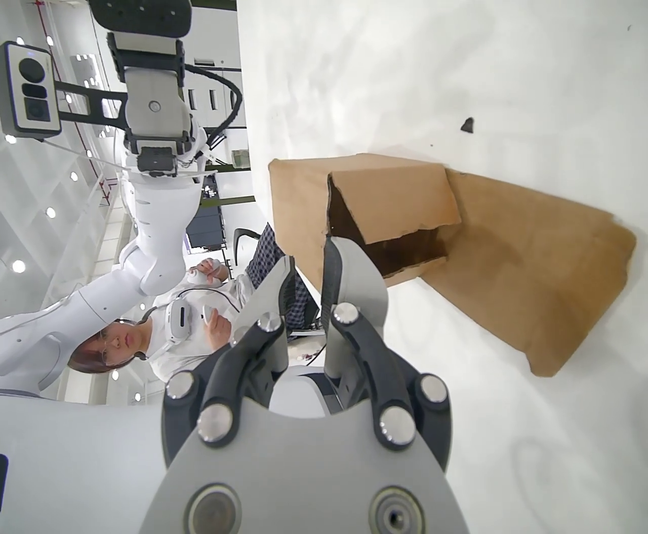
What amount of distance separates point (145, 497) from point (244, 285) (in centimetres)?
71.4

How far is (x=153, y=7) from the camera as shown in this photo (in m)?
0.131

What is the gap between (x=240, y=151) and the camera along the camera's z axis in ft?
3.296

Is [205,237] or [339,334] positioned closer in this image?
[339,334]

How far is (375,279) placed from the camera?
0.092 m

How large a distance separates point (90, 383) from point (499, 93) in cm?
445.2

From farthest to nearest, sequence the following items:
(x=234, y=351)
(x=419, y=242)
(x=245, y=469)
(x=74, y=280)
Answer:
(x=74, y=280), (x=419, y=242), (x=234, y=351), (x=245, y=469)

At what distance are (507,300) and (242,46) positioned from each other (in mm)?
555

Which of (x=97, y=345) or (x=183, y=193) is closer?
(x=183, y=193)

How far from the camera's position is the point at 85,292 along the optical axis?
1.431 feet

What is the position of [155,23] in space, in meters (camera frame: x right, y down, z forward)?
(-0.105, -0.148, 0.139)

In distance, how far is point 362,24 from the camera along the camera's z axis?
163mm

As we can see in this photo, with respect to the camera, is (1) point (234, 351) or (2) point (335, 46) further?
(2) point (335, 46)

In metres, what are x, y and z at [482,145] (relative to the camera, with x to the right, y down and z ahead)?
(0.082, -0.054, 0.115)

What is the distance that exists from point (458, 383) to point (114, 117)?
0.397 m

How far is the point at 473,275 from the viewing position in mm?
135

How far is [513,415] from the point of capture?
0.129 metres

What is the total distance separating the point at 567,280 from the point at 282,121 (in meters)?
0.355

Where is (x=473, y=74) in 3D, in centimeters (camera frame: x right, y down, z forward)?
(7.5, -8.8, 11.0)

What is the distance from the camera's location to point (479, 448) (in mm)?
158

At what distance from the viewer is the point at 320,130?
9.99 inches

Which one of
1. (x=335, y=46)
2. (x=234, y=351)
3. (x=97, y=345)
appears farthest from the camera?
(x=97, y=345)

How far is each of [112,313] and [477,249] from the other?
61.1 centimetres
